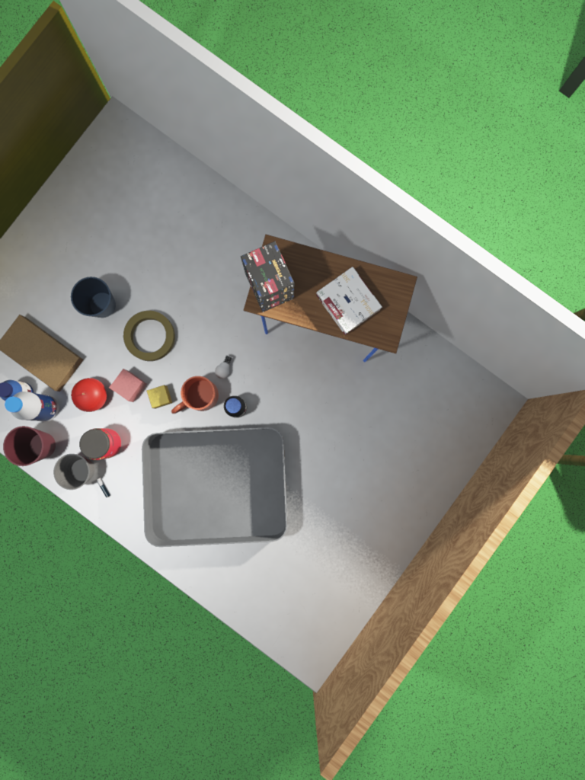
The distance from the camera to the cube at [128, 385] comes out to 1.5 m.
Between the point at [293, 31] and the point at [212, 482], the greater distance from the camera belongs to the point at [293, 31].
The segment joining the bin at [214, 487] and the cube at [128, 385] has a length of 0.3 m.
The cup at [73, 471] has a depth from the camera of 1.5 m.
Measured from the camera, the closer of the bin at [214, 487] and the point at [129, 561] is the bin at [214, 487].
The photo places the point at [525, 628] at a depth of 2.1 m.
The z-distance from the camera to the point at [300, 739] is 2.1 m.
